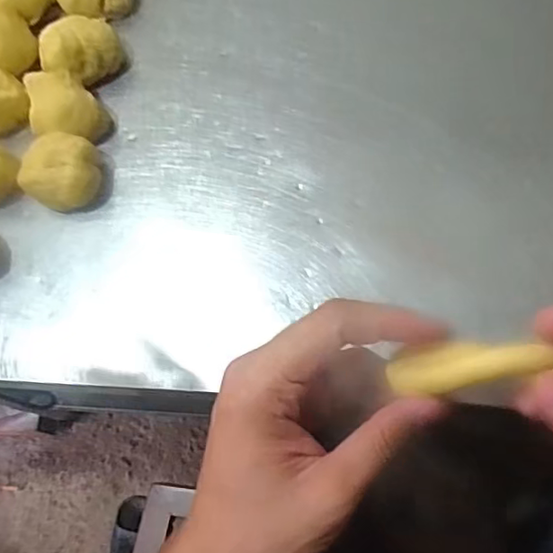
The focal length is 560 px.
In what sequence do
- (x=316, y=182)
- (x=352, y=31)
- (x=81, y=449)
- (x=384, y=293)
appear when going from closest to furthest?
(x=384, y=293)
(x=316, y=182)
(x=352, y=31)
(x=81, y=449)

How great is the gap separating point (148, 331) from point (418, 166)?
19.9cm

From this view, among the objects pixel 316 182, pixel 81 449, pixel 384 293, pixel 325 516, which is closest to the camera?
pixel 325 516

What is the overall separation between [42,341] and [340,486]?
224mm

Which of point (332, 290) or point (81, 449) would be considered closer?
point (332, 290)

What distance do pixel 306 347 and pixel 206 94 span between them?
24.6 cm

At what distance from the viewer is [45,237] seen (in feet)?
1.282

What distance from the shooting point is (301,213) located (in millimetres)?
369

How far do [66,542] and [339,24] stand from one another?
102.9cm

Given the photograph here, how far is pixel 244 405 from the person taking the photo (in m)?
0.223

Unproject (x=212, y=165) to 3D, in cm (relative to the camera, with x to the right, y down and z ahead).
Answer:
(-3.6, -6.7, 39.4)

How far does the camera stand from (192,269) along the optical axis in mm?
365

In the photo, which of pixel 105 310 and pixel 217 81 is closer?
pixel 105 310

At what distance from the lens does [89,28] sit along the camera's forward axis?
417 mm

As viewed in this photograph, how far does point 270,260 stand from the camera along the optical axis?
359 millimetres

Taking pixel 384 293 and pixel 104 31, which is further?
pixel 104 31

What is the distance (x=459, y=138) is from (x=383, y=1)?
116 mm

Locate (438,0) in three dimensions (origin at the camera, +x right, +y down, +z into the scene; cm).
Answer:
(11.7, -18.8, 41.5)

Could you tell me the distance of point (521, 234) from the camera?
13.37 inches

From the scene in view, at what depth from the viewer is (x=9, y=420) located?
45.48 inches

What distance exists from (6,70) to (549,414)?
396 mm

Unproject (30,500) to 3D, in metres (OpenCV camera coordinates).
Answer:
(-0.461, 0.436, 1.119)

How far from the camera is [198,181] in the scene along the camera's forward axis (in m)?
0.391
